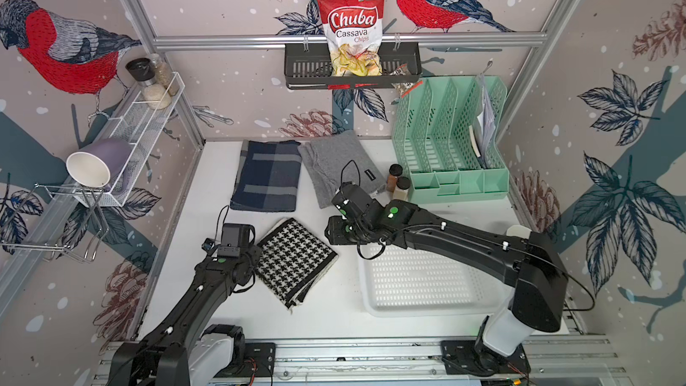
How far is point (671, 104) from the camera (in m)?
0.615
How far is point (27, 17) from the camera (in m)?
0.596
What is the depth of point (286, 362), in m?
0.758
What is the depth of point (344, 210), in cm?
62.2
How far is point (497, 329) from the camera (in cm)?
58.4
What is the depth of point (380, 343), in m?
0.780
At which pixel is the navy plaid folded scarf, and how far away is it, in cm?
(268, 175), 109.9 cm
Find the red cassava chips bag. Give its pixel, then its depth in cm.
(352, 20), 81.9 cm
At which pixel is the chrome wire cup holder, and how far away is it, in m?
(57, 221), 0.602 m
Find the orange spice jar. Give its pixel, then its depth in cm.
(395, 170), 102.7 cm
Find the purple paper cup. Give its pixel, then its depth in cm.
(98, 166), 61.9 cm
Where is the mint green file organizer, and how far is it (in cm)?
(447, 141), 118.3 cm
